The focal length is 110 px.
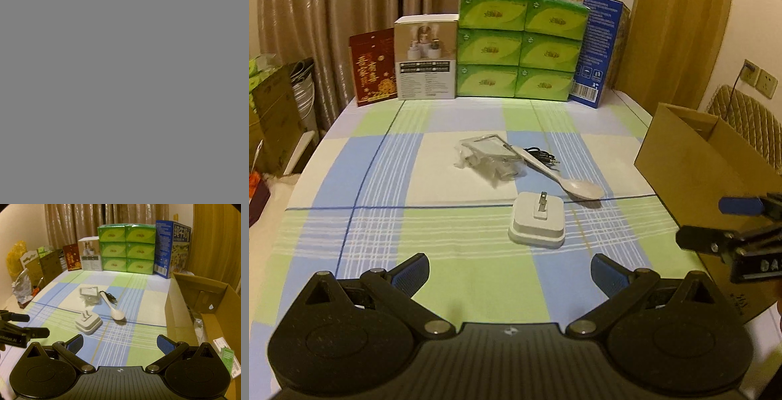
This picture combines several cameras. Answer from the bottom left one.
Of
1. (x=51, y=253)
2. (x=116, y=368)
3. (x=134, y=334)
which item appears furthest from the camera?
(x=51, y=253)

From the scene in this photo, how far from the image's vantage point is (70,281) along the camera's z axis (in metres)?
0.530

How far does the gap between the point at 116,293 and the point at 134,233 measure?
0.925 ft

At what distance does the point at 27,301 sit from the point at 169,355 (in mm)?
1170

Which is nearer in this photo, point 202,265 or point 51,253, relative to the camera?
point 202,265

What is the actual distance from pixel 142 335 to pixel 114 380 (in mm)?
244

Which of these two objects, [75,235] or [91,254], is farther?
[75,235]

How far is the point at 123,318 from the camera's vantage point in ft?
1.080

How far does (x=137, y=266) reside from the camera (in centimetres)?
52.4

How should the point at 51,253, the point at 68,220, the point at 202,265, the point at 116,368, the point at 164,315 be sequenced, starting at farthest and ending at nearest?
1. the point at 68,220
2. the point at 51,253
3. the point at 202,265
4. the point at 164,315
5. the point at 116,368

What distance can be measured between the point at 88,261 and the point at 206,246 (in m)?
0.704

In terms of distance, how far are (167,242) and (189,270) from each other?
29.1 centimetres

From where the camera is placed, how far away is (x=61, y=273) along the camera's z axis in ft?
4.329

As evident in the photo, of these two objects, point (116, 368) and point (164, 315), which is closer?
point (116, 368)

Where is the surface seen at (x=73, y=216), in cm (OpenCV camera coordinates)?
(-65.5, -129.5, 110.1)

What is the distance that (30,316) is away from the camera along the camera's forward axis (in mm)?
348

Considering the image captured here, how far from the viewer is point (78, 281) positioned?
0.518 metres

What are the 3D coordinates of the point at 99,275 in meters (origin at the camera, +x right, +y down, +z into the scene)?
(-0.100, -0.162, 0.548)

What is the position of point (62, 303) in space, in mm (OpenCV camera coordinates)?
(-221, -19, 399)

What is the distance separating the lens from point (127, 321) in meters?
0.321

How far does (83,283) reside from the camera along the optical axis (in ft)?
1.650

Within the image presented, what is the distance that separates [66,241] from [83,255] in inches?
51.09

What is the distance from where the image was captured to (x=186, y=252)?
0.499 m
